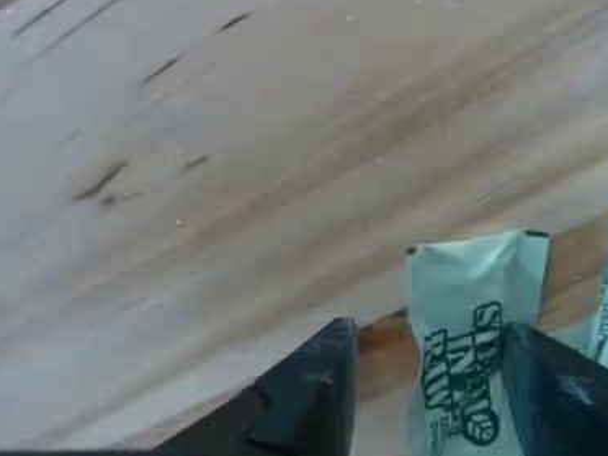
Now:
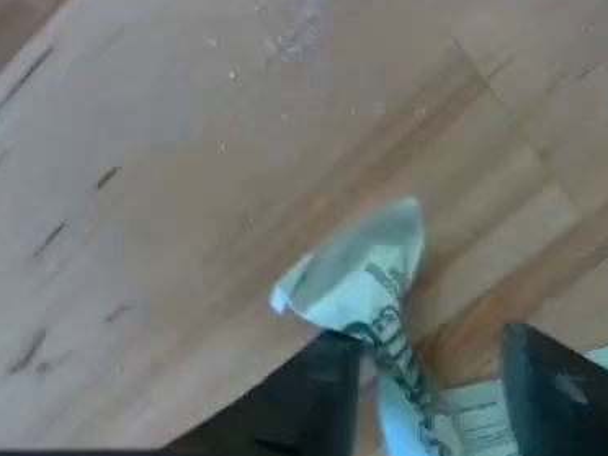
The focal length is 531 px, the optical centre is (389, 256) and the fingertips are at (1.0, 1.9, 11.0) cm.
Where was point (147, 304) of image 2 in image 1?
[230, 157]
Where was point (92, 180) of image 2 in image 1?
[219, 21]
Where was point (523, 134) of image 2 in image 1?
out of view
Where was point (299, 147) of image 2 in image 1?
[424, 34]
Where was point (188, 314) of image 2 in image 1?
[267, 178]
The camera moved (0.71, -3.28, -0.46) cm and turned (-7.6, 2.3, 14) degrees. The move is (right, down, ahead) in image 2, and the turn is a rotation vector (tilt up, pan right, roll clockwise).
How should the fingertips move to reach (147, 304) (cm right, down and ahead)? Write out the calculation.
Same point in image 1: (230, 157)
Lens distortion: small
Corrected for the turn = (230, 157) rotated by (7.6, -2.3, -14) degrees = (173, 127)
Shift in y = 127 - 304 = -177 px
Pixels from centre = 127 - 256 = -129 px
Depth = (focal length * move down - pixels from centre * move ahead) / shift = (531 * (-3.28) - (-129) * (-0.46)) / (-177) = (-1741.68 - 59.34) / (-177) = -1801.02 / (-177) = 10.2 cm
Right of the camera = (x - centre x) * depth / focal length = (147 - 389) * 10.2 / 531 = -4.6 cm
Down from the camera = (y - centre y) * depth / focal length = (304 - 256) * 10.2 / 531 = 0.9 cm
Offset = (right, down, depth) - fingertips = (-4.6, 0.9, 10.2) - (1.0, 1.9, 11.0) = (-5.6, -1.0, -0.8) cm
If I closed now, would that point be between the fingertips? no
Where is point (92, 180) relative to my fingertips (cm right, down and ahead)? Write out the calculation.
Same point in image 1: (219, 21)
Lens distortion: small
Corrected for the turn = (219, 21) rotated by (7.6, -2.3, -14) degrees = (118, -16)
Shift in y = -16 - 180 = -196 px
Pixels from centre = -16 - 256 = -272 px
Depth = (focal length * move down - pixels from centre * move ahead) / shift = (531 * (-3.28) - (-272) * (-0.46)) / (-196) = (-1741.68 - 125.12) / (-196) = -1866.8 / (-196) = 9.5 cm
Right of the camera = (x - centre x) * depth / focal length = (92 - 389) * 9.5 / 531 = -5.3 cm
Down from the camera = (y - centre y) * depth / focal length = (180 - 256) * 9.5 / 531 = -1.4 cm
Offset = (right, down, depth) - fingertips = (-5.3, -1.4, 9.5) - (1.0, 1.9, 11.0) = (-6.3, -3.3, -1.5) cm
If I closed now, would that point be between the fingertips? no
